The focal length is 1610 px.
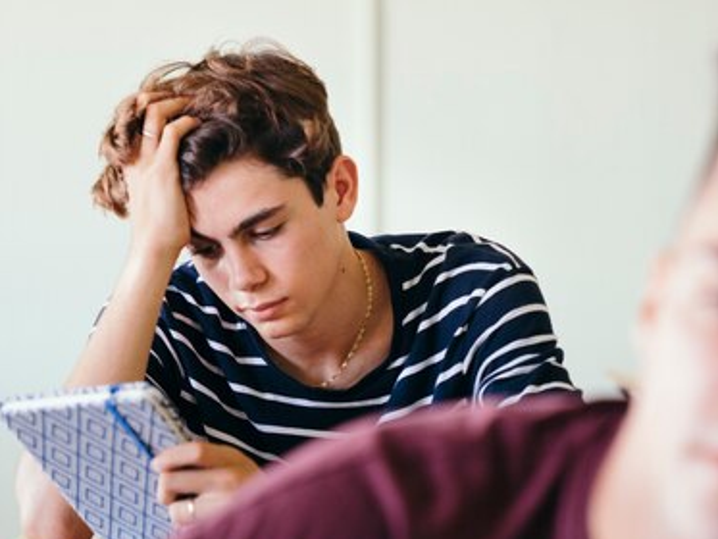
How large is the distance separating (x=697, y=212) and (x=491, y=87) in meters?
3.20

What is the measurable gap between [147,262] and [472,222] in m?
2.02

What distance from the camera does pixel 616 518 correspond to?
0.81 meters

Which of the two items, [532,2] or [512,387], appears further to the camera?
[532,2]

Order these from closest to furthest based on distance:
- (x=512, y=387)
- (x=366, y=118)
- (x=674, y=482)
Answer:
(x=674, y=482) → (x=512, y=387) → (x=366, y=118)

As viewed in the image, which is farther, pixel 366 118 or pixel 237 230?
pixel 366 118

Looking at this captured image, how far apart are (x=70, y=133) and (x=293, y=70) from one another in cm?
195

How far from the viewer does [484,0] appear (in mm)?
3984

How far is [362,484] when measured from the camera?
2.71 ft

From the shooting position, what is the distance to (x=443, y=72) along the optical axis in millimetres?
3999

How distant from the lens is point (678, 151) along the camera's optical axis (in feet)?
13.3

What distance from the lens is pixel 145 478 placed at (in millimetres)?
1778

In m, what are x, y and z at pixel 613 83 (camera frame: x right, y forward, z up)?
(0.63, 4.02, 0.46)

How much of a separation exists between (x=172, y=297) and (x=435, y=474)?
4.50ft

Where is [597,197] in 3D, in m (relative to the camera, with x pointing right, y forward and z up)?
(0.59, 4.03, 0.18)

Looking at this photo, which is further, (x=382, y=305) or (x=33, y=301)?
(x=33, y=301)

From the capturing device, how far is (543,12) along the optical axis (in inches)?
157

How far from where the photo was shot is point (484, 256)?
83.1 inches

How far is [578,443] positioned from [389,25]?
3184 mm

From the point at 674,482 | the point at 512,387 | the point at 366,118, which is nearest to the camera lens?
the point at 674,482

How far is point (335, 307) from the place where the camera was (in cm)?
208

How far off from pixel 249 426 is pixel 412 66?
6.81ft

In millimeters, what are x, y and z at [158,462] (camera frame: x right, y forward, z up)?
(-217, 1738, -210)
